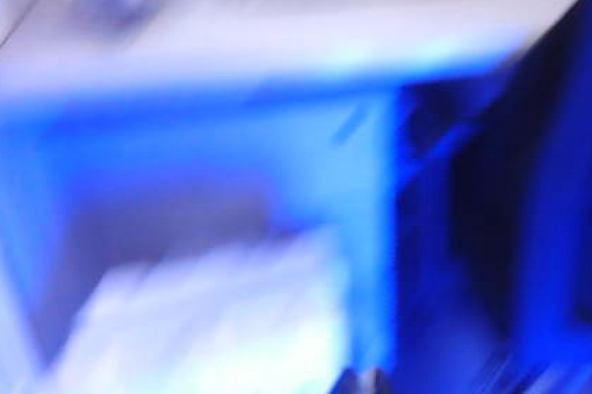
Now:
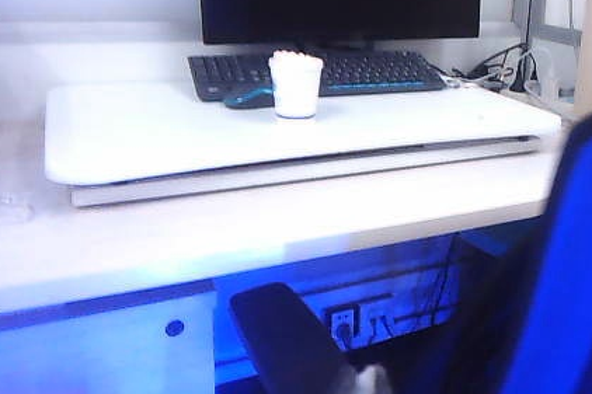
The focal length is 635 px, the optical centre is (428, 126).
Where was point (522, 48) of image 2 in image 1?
out of view
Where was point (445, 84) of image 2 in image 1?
out of view
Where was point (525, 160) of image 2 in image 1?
out of view
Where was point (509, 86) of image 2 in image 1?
out of view
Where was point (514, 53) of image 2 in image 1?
out of view
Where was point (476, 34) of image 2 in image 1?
out of view
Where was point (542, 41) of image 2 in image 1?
out of view
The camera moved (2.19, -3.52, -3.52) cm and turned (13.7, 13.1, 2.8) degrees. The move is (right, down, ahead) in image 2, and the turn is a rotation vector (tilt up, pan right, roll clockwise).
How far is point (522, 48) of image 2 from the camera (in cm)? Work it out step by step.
Match in image 1: out of view, so can't triangulate
Depth by eye ≈ 153.6 cm
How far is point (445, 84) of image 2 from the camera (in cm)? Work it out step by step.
Match in image 1: out of view, so can't triangulate
Depth by eye ≈ 122.4 cm
